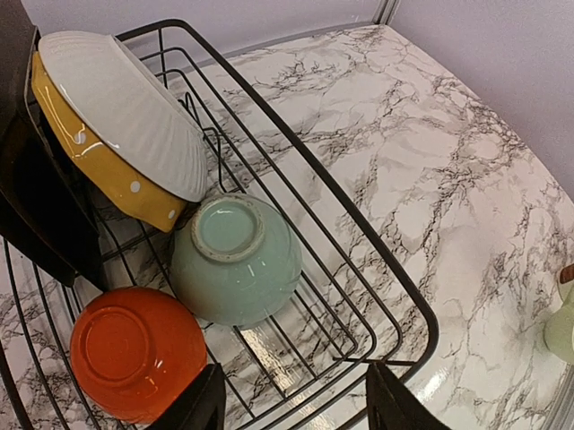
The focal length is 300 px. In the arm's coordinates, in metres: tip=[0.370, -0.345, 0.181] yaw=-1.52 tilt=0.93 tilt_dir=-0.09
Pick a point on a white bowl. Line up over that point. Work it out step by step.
White bowl: pixel (112, 91)
Where the gripper would land: (262, 375)
Gap right in the image ≈ -0.108 m
Gap up in the image ≈ 0.143 m
Image right, in the arm's axes = (cos(yaw), sin(yaw)) = (cos(-1.52), sin(-1.52)) = (0.051, -0.999)
Image up, in the arm's axes = (-sin(yaw), cos(yaw)) = (0.999, 0.051)
Move = gap right × image right + gap up × image up = -0.108 × (0.051, -0.999) + 0.143 × (0.999, 0.051) = (0.137, 0.115) m
Target = tip + move = (0.370, -0.345) + (0.137, 0.115) = (0.507, -0.230) m
Length of the move = √(0.137² + 0.115²) = 0.179 m
Lined up already (within 0.02 m)? 0.179 ≥ 0.02, so no
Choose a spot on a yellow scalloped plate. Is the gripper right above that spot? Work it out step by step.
Yellow scalloped plate: pixel (138, 197)
Where the gripper would land: (262, 375)
Gap right in the image ≈ -0.088 m
Gap up in the image ≈ 0.099 m
Image right, in the arm's axes = (cos(yaw), sin(yaw)) = (cos(-1.52), sin(-1.52)) = (0.051, -0.999)
Image up, in the arm's axes = (-sin(yaw), cos(yaw)) = (0.999, 0.051)
Move = gap right × image right + gap up × image up = -0.088 × (0.051, -0.999) + 0.099 × (0.999, 0.051) = (0.094, 0.093) m
Target = tip + move = (0.370, -0.345) + (0.094, 0.093) = (0.464, -0.252) m
Length of the move = √(0.094² + 0.093²) = 0.132 m
Lined up (within 0.02 m)? 0.132 ≥ 0.02, so no
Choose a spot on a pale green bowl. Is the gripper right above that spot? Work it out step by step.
Pale green bowl: pixel (236, 260)
Where the gripper would land: (262, 375)
Gap right in the image ≈ -0.024 m
Gap up in the image ≈ 0.076 m
Image right, in the arm's axes = (cos(yaw), sin(yaw)) = (cos(-1.52), sin(-1.52)) = (0.051, -0.999)
Image up, in the arm's axes = (-sin(yaw), cos(yaw)) = (0.999, 0.051)
Move = gap right × image right + gap up × image up = -0.024 × (0.051, -0.999) + 0.076 × (0.999, 0.051) = (0.075, 0.028) m
Target = tip + move = (0.370, -0.345) + (0.075, 0.028) = (0.445, -0.317) m
Length of the move = √(0.075² + 0.028²) = 0.080 m
Lined up (within 0.02 m)? 0.080 ≥ 0.02, so no
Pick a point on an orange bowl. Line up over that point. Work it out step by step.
Orange bowl: pixel (138, 349)
Where the gripper would land: (262, 375)
Gap right in the image ≈ -0.088 m
Gap up in the image ≈ 0.011 m
Image right, in the arm's axes = (cos(yaw), sin(yaw)) = (cos(-1.52), sin(-1.52)) = (0.051, -0.999)
Image up, in the arm's axes = (-sin(yaw), cos(yaw)) = (0.999, 0.051)
Move = gap right × image right + gap up × image up = -0.088 × (0.051, -0.999) + 0.011 × (0.999, 0.051) = (0.007, 0.088) m
Target = tip + move = (0.370, -0.345) + (0.007, 0.088) = (0.377, -0.257) m
Length of the move = √(0.007² + 0.088²) = 0.088 m
Lined up already (within 0.02 m)? 0.088 ≥ 0.02, so no
